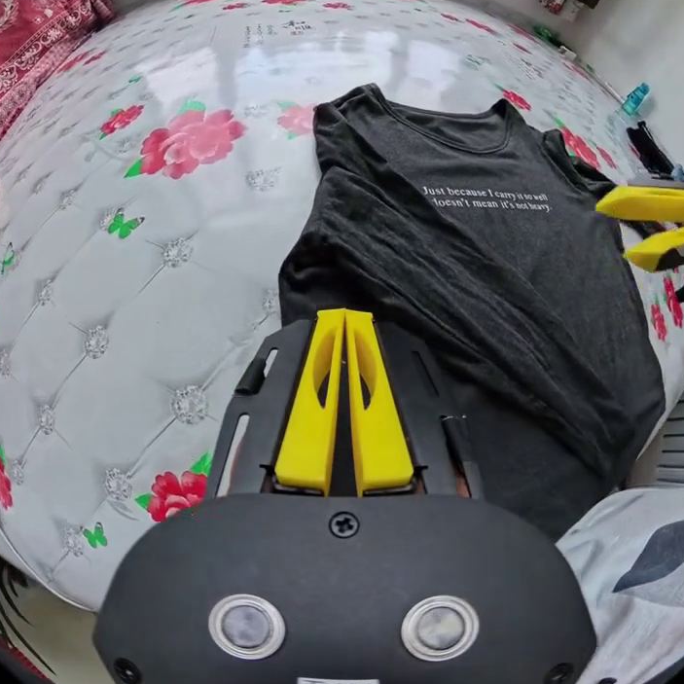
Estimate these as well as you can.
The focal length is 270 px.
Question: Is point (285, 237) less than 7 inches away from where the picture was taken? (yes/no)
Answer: no

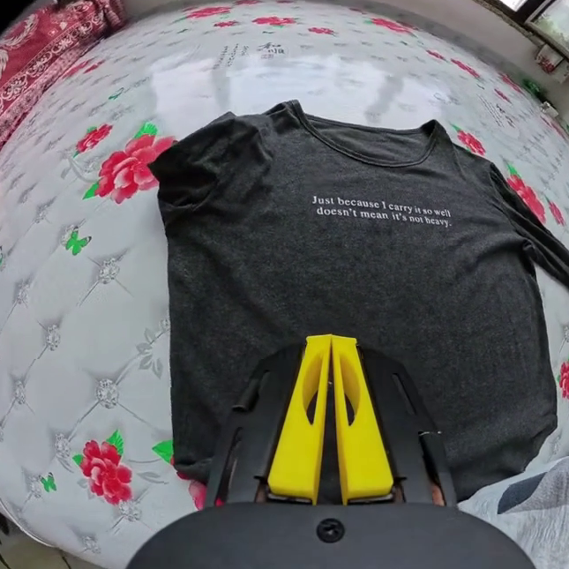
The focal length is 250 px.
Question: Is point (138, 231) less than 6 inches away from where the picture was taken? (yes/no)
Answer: no

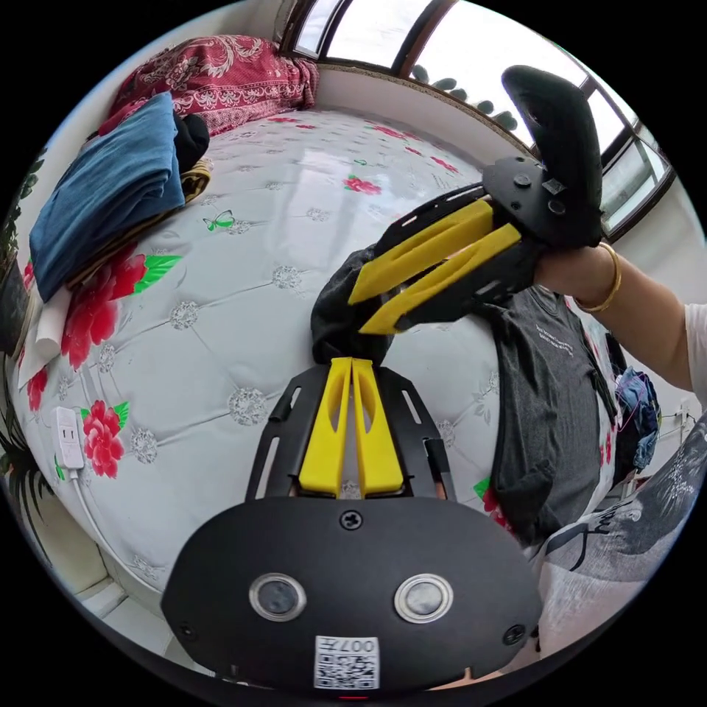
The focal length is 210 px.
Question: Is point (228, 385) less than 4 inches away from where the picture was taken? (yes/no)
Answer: no

